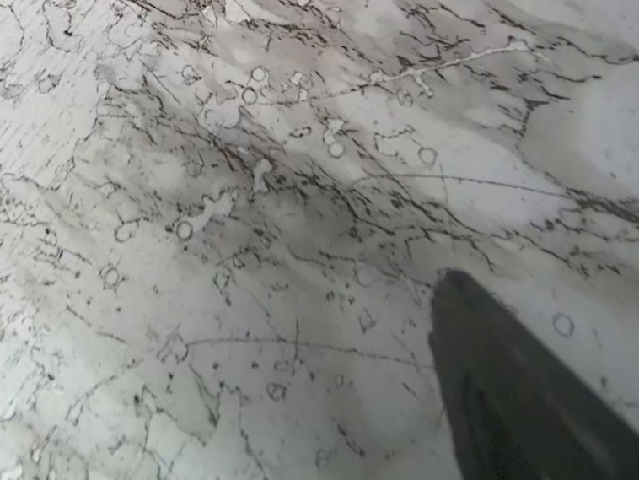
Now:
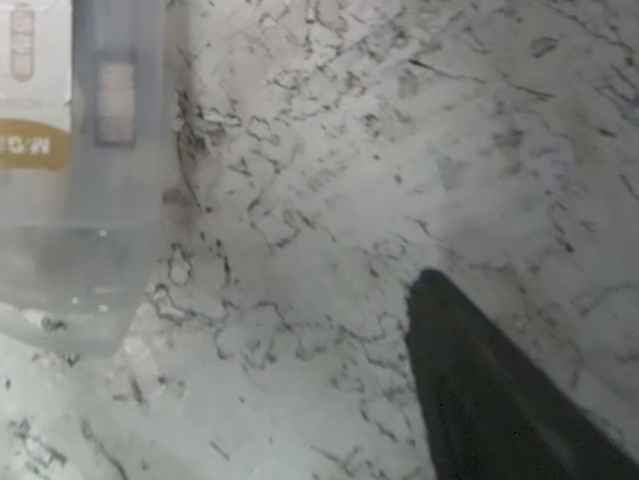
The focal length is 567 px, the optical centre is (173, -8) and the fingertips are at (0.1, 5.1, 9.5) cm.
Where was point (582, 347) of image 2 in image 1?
[83, 452]
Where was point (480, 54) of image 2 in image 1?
out of view
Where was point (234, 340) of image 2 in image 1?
out of view
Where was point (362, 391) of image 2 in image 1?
out of view
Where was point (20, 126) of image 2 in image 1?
out of view
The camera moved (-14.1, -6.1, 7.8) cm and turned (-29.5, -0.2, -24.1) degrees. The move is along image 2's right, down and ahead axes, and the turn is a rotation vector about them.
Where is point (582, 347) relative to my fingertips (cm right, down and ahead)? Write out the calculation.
In image 1: (83, 452)
Lens distortion: small
With the camera's turn undone = (83, 452) rotated by (29.5, 0.2, 24.1) degrees = (12, 37)
Parallax in x = 12 - 582 = -570 px
Pixels from centre = 12 - 173 = -161 px
Depth = (focal length * move right - pixels from centre * move ahead) / parallax = (567 * (-14.1) - (-161) * 7.8) / (-570) = (-7994.7 - (-1255.8)) / (-570) = -6738.9 / (-570) = 11.8 cm
Right of the camera: about 8.5 cm
Down from the camera: about 6.9 cm
Offset = (right, down, depth) - fingertips = (8.5, 6.9, 11.8) - (0.1, 5.1, 9.5) = (8.4, 1.8, 2.3) cm
Would closing now pinch that exact spot? no
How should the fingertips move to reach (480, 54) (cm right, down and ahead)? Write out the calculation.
In image 1: out of view, so can't triangulate
Depth: about 11.8 cm
Right of the camera = (x - centre x) * depth / focal length = (480 - 173) * 11.8 / 567 = 6.4 cm
Down from the camera = (y - centre y) * depth / focal length = (54 - (-8)) * 11.8 / 567 = 1.3 cm
Offset = (right, down, depth) - fingertips = (6.4, 1.3, 11.8) - (0.1, 5.1, 9.5) = (6.3, -3.8, 2.3) cm
Would closing now pinch that exact spot? no
